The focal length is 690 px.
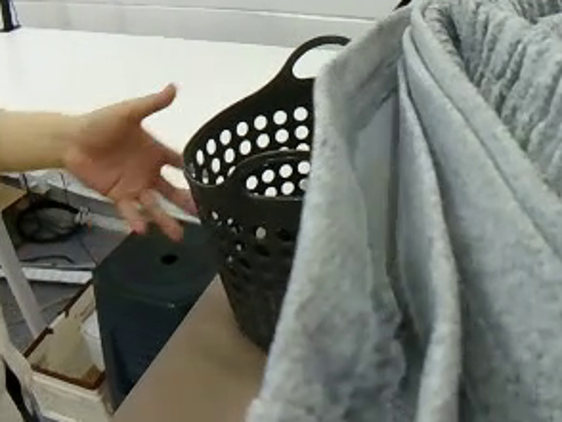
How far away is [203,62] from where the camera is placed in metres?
1.360

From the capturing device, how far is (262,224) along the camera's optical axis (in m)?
0.536

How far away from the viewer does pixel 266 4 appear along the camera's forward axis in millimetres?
1731

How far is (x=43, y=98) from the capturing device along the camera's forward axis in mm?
1252

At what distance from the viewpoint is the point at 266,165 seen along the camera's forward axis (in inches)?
28.16

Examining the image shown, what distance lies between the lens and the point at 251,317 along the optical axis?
2.101 ft

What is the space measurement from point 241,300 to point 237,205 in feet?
0.423

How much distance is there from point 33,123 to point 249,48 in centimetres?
84.4

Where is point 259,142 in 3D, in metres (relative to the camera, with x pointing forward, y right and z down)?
(0.713, -0.023, -0.071)

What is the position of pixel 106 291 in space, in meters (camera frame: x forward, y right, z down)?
(1.272, -0.331, 0.153)

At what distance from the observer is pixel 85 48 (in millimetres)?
1477

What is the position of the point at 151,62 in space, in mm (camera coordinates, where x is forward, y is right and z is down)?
(1369, -268, -296)

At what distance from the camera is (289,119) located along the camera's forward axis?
728mm

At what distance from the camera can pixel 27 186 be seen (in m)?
2.479

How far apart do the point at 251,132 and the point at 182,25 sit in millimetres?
1265
